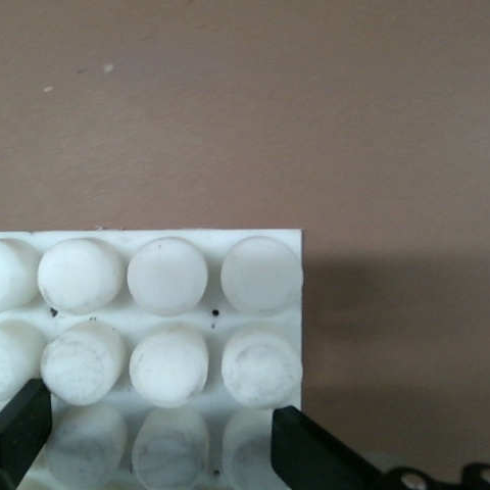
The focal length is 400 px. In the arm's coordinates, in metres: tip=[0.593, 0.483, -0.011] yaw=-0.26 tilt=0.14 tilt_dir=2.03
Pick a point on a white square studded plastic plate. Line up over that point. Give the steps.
White square studded plastic plate: pixel (160, 337)
Going straight down, the gripper lands at: (170, 390)
Gap right in the picture: about 0.003 m
Gap up in the picture: about 0.032 m
Picture right, in the arm's axes = (cos(yaw), sin(yaw)) = (cos(-0.26), sin(-0.26)) = (0.966, -0.257)
Picture up, in the arm's axes = (-sin(yaw), cos(yaw)) = (0.257, 0.966)
Move = gap right * picture right + gap up * picture up = 0.003 * (0.966, -0.257) + 0.032 * (0.257, 0.966) = (0.011, 0.030) m
New position = tip + move = (0.593, 0.483) + (0.011, 0.030) = (0.604, 0.513) m
Distance to move = sqrt(0.011^2 + 0.030^2) = 0.032 m
Lined up before moving (within 0.02 m)? 0.032 >= 0.02, so no
